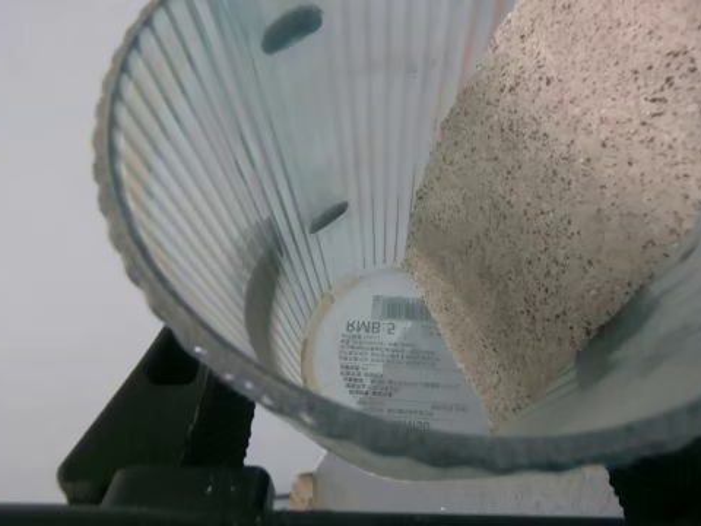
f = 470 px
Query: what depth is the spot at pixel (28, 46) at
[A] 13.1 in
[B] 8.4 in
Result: [A] 13.1 in
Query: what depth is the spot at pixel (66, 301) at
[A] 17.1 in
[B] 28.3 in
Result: [A] 17.1 in
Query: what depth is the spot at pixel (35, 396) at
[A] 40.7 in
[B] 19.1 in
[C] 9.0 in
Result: [B] 19.1 in
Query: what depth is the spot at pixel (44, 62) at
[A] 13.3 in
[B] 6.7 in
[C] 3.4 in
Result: [A] 13.3 in
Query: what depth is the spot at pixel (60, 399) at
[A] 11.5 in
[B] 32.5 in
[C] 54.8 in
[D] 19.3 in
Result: [D] 19.3 in
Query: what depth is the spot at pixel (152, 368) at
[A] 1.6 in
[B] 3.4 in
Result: [B] 3.4 in
